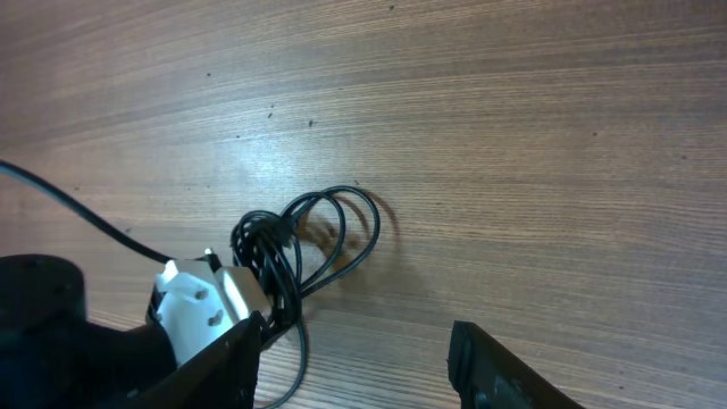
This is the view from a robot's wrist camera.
Estimate the distance from the camera to the spot at 667,177. Answer: 0.29m
Find the distance between the spot at 483,172 and the spot at 439,294. Answer: 0.12m
Range to the spot at 303,78? Answer: 0.40m
Camera-to-spot at 220,232 range? Answer: 0.43m
Which sits in front relative to the camera, the spot at 483,172 or the spot at 322,188? Answer: The spot at 483,172
